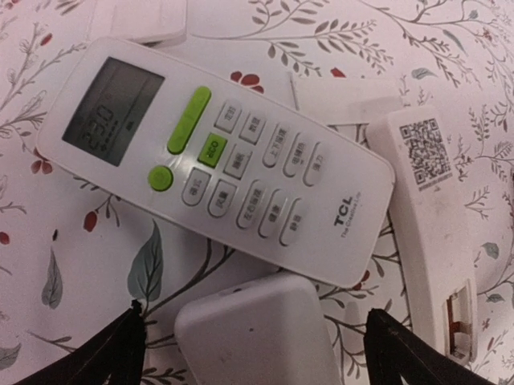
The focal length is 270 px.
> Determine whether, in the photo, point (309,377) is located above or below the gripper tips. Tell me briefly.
In the photo, point (309,377) is below the gripper tips.
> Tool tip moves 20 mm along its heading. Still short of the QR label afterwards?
yes
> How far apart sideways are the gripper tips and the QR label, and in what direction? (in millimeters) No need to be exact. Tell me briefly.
Probably 72 mm to the right.
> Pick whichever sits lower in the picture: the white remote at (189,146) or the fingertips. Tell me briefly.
The fingertips are lower in the picture.
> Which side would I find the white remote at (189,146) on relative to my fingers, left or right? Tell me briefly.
Left, as far as I can tell.
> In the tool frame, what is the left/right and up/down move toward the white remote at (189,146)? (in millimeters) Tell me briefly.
It's 22 mm to the left and 61 mm up.
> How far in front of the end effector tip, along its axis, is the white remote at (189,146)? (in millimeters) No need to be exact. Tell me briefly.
The white remote at (189,146) is 25 mm ahead.
